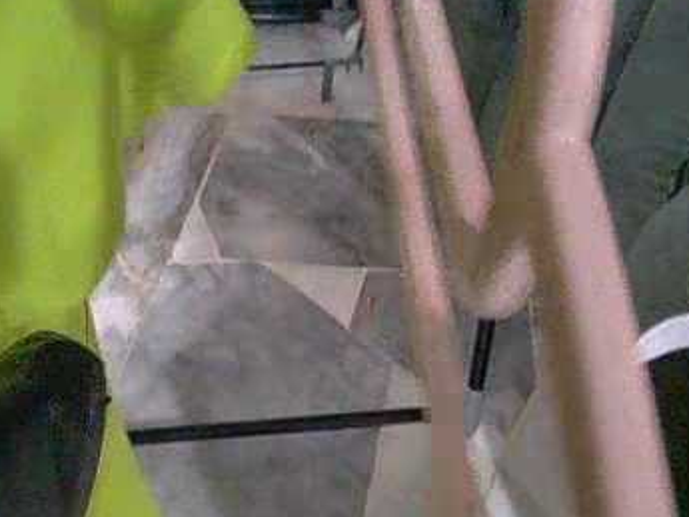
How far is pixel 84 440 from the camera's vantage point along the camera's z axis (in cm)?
9.2

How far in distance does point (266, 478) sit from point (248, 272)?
0.869 ft

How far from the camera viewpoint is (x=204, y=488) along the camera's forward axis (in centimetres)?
79.2

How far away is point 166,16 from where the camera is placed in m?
0.266

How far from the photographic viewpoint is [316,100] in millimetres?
1174

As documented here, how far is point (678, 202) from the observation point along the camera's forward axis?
0.650 meters

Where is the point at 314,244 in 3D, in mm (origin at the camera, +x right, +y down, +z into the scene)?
(-38, -16, 1002)

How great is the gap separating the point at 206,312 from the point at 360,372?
189mm

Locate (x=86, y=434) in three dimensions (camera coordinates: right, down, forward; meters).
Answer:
(-0.031, 0.021, 0.093)

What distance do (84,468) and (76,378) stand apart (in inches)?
0.44

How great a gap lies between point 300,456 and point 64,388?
0.764 meters

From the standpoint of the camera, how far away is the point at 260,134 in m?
1.114

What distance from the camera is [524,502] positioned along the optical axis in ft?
2.741

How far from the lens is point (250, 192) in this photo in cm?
104.3

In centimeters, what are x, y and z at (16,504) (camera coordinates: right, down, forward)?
(-3.0, 2.3, 7.2)

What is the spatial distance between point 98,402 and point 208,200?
942 millimetres

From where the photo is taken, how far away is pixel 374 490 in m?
0.818
